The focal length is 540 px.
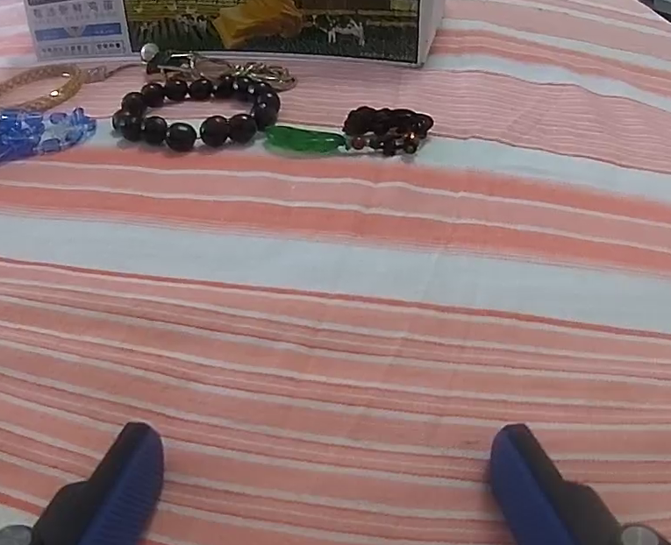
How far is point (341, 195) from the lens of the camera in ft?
0.633

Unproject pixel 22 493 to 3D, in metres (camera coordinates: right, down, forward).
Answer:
(-0.073, 0.052, 0.103)

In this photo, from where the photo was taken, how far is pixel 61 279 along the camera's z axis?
15.8 cm

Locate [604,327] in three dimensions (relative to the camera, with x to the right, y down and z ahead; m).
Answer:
(0.081, 0.016, 0.148)

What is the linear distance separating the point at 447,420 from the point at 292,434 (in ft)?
0.122

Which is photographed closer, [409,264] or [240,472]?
[240,472]

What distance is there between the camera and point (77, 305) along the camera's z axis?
0.491 feet

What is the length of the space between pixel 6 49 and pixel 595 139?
0.430 metres

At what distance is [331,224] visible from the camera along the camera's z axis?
0.591 feet

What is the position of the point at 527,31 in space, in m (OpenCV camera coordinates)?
(0.146, -0.183, 0.362)

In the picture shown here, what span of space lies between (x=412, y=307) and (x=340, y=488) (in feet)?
0.194

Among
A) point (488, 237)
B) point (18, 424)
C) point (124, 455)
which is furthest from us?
point (488, 237)

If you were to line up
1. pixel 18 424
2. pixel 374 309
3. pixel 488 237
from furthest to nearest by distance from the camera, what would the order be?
pixel 488 237 > pixel 374 309 > pixel 18 424

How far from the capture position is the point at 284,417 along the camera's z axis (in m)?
0.125

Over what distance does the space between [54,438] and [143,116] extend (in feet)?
0.579

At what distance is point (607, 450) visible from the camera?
0.116m

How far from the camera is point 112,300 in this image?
5.98 inches

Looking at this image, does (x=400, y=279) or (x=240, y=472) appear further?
(x=400, y=279)

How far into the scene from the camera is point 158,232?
17.7cm

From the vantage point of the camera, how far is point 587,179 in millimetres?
209

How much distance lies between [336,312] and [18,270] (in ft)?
0.358

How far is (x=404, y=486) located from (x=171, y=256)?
0.336ft

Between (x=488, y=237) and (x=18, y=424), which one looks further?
(x=488, y=237)
